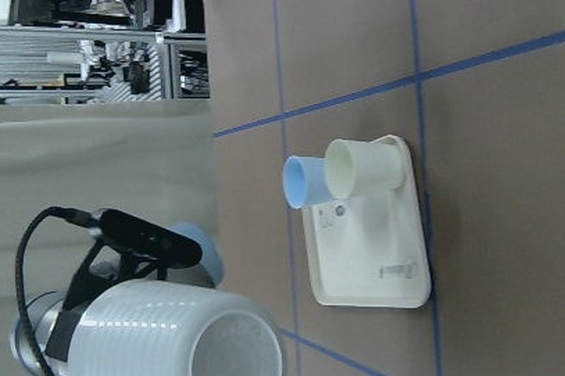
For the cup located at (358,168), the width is 6.5cm.
